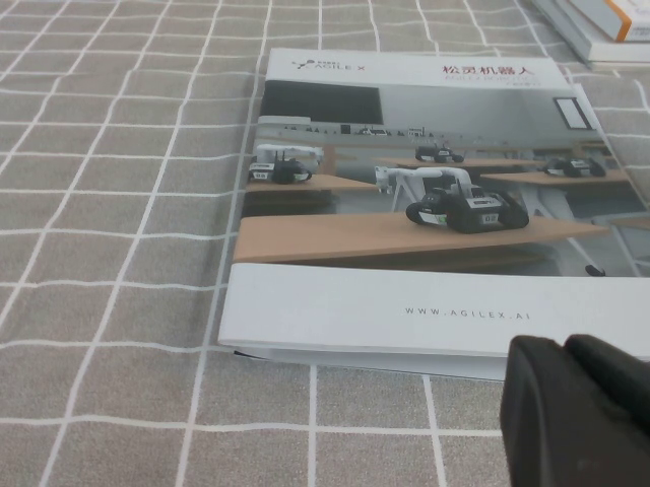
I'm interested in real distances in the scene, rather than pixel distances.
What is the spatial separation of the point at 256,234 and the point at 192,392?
0.259 feet

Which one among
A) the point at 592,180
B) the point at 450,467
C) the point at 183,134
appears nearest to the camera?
the point at 450,467

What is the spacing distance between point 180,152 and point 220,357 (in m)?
0.166

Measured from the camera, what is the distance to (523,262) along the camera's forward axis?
277 millimetres

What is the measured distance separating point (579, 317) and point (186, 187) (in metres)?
0.222

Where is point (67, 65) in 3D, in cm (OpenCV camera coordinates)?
(-19.9, -14.1, 47.7)

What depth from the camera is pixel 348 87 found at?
402 millimetres

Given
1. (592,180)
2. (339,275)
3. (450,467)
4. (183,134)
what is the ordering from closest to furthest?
(450,467) < (339,275) < (592,180) < (183,134)

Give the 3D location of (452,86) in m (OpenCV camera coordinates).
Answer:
(0.081, -0.106, 0.403)

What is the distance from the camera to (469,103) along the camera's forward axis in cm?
38.5

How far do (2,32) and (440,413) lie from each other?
19.36 inches

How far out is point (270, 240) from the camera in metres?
0.289

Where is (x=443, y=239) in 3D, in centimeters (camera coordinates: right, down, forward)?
(5.4, -0.4, 28.7)

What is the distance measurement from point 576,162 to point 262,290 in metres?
0.188

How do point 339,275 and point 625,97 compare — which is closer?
point 339,275

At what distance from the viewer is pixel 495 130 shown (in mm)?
361

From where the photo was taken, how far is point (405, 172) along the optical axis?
32.7 centimetres

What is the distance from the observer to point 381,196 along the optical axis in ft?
1.028

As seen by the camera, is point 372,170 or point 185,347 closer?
point 185,347

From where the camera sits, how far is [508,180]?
32.2cm

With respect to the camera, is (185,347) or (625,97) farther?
(625,97)

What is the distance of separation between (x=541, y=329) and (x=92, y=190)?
0.257 meters

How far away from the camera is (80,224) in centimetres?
33.7
